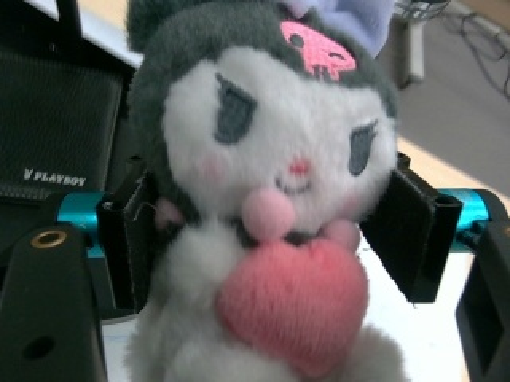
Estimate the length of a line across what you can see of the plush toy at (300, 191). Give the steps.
Physical span: about 6.0 cm
Endpoints: (160, 191), (383, 191)
Apparent span = 383 - 160 = 223 px
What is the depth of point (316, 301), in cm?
6.9
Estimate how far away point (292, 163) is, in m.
0.079
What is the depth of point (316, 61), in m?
0.083
